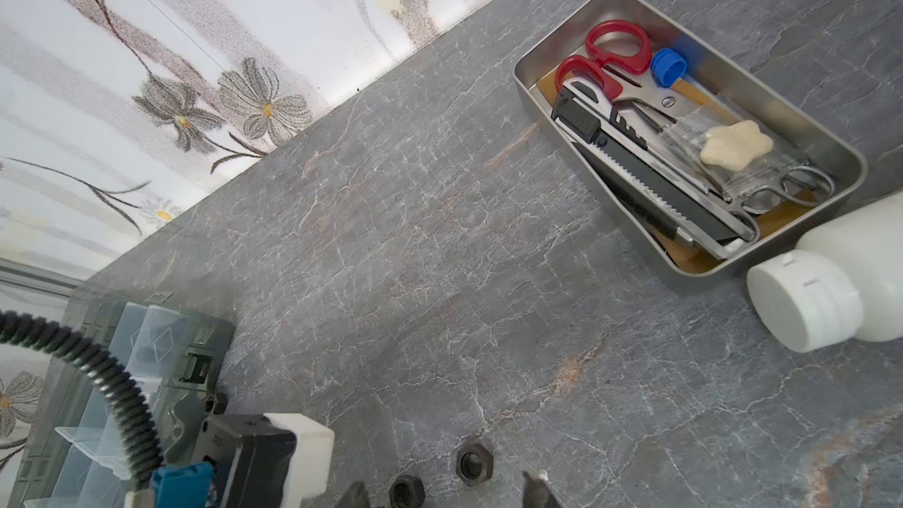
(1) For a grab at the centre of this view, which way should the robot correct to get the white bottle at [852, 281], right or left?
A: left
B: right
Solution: B
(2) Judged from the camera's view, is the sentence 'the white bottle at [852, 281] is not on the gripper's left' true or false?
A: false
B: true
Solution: B
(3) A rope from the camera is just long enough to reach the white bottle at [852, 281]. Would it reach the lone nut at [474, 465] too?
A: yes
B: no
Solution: B
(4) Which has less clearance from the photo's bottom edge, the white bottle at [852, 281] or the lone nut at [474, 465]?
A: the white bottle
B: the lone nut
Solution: B
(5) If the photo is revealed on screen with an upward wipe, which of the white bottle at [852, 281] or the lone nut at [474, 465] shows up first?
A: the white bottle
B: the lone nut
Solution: B
